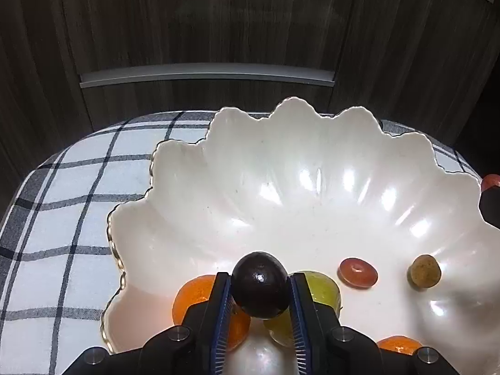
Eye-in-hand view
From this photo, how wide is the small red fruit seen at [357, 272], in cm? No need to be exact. I'd say 2cm.
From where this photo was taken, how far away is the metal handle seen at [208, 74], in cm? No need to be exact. Around 54cm.
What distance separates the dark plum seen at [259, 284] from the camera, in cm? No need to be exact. Looks like 11cm.
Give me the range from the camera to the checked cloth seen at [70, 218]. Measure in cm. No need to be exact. I'd estimate 21cm.
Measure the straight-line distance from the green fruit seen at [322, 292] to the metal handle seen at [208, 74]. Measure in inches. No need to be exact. ~21in
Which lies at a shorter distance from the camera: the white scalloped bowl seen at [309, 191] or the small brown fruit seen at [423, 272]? That's the small brown fruit.
